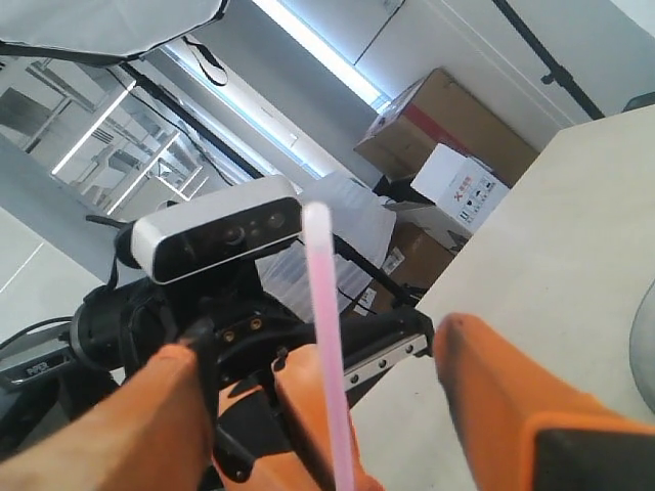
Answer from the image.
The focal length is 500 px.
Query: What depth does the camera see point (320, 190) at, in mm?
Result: 2866 mm
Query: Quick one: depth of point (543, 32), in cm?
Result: 199 cm
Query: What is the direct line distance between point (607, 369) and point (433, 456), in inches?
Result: 10 in
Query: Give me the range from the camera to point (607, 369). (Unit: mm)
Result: 512 mm
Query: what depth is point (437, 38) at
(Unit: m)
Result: 2.48 m
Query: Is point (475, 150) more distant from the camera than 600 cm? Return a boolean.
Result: false
